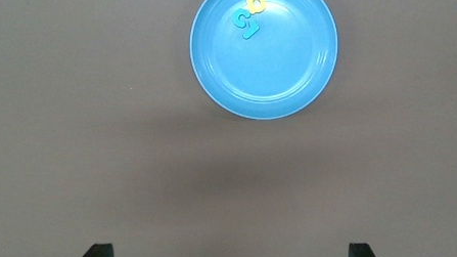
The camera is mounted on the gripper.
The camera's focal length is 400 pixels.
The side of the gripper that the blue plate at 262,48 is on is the right.
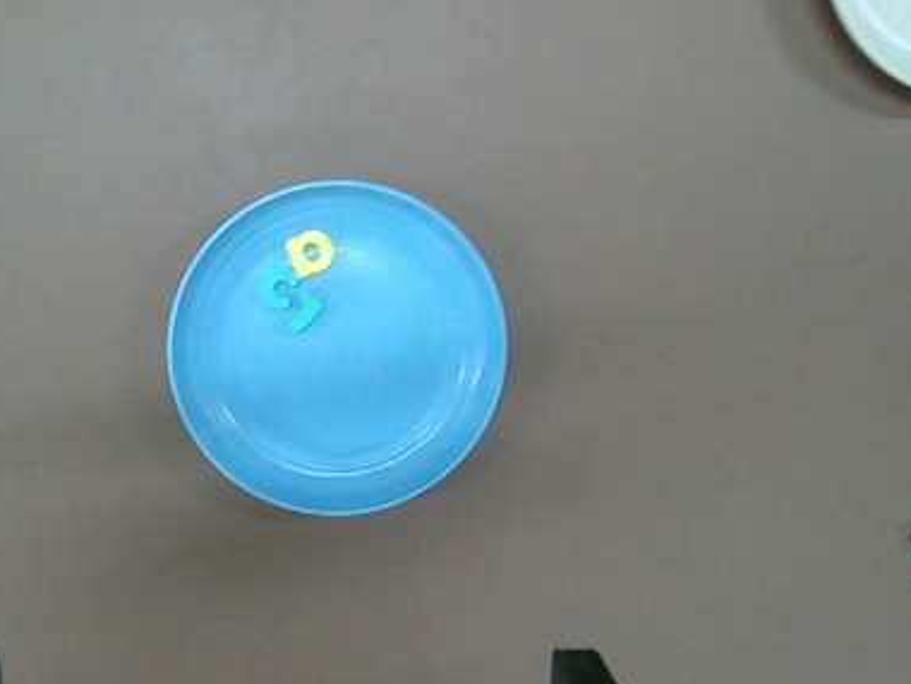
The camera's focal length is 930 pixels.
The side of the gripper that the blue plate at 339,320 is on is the right.
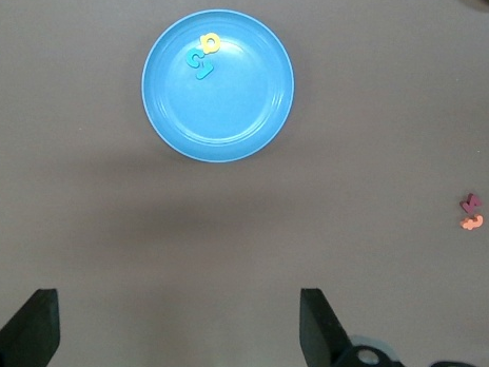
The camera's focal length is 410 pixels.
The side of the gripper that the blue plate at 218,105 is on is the right.
